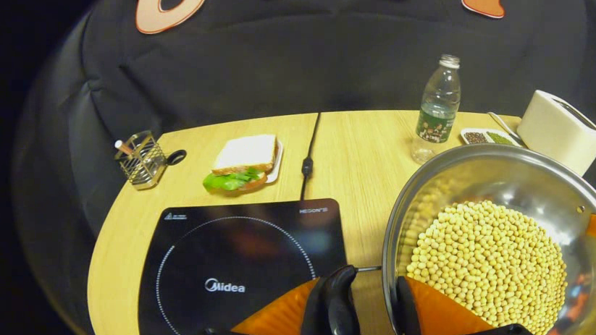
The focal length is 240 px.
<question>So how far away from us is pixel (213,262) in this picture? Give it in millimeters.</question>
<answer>Approximately 238 millimeters.</answer>
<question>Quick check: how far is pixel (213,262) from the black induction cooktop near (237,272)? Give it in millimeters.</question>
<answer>Approximately 34 millimeters.</answer>
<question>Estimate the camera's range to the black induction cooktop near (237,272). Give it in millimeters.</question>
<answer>Approximately 225 millimeters.</answer>
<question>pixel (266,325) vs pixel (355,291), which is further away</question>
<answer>Pixel (355,291).</answer>
